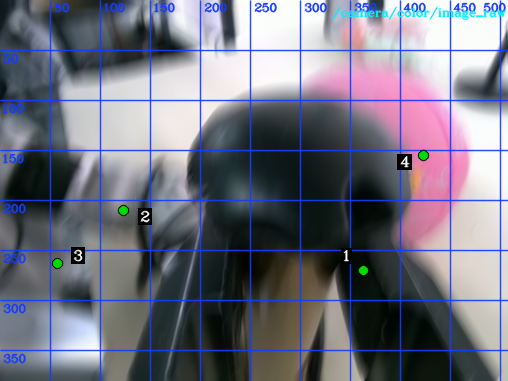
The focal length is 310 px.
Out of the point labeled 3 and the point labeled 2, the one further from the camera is the point labeled 3.
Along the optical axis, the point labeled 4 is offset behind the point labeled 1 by 14.7 centimetres.
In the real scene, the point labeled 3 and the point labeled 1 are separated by 117.7 centimetres, point to point.
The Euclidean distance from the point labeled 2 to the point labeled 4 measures 24.2 centimetres.
